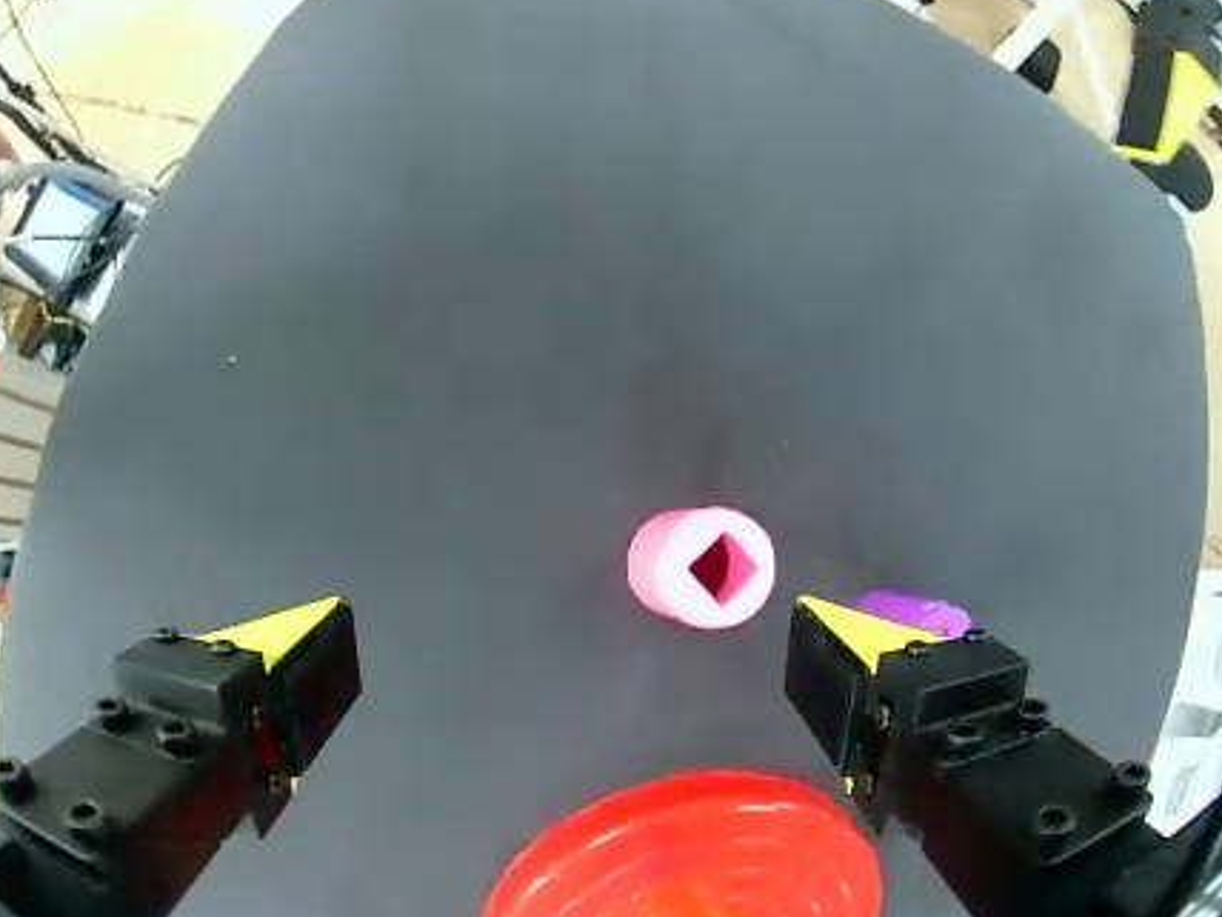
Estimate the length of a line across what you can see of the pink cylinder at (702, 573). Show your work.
Actual span ≈ 3.4 cm
Edge pixels: (702, 509), (702, 627)
Span in pixels = 627 - 509 = 118 px
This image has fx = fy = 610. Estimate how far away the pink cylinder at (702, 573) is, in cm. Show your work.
Distance from the camera = focal length * actual span / span in pixels = 610 * 3.4 / 118 = 17.6 cm
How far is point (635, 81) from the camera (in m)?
0.263
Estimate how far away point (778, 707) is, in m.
0.204
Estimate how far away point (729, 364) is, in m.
0.234
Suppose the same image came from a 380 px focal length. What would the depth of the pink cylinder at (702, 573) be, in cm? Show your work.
Distance from the camera = focal length * actual span / span in pixels = 380 * 3.4 / 118 = 10.9 cm
